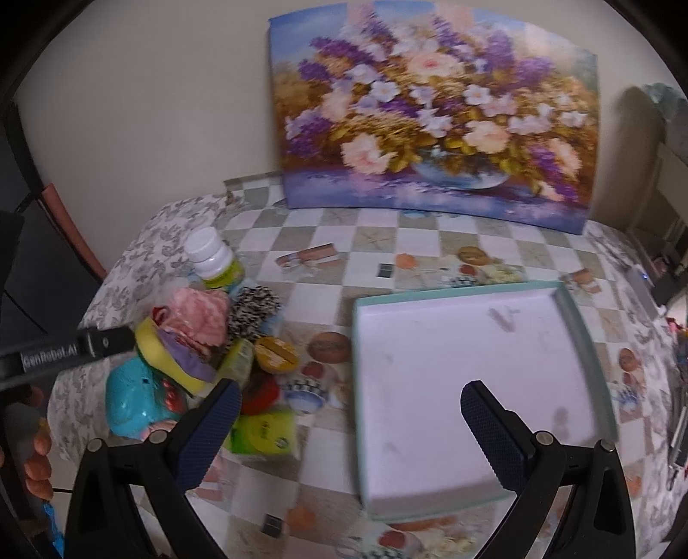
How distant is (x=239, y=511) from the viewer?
0.194 metres

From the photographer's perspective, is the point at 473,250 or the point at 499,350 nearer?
the point at 499,350

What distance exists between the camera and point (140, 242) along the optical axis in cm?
52.0

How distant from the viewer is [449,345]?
28.1 centimetres

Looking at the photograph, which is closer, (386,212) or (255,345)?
(255,345)

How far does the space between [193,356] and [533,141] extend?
0.566m

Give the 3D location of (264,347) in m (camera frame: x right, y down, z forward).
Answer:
(-0.091, 0.048, 0.273)

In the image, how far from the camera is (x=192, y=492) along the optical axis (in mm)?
203

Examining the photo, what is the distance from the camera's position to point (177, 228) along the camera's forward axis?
0.515 m

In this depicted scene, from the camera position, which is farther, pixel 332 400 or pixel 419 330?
pixel 419 330

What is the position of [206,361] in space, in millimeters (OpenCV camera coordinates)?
(-155, 64, 255)

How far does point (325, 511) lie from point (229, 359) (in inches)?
7.05

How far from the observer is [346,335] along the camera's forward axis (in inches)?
12.11

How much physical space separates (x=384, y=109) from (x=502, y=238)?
0.283 m

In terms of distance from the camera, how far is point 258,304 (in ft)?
0.977

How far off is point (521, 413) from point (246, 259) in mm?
443

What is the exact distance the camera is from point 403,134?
1.157 feet
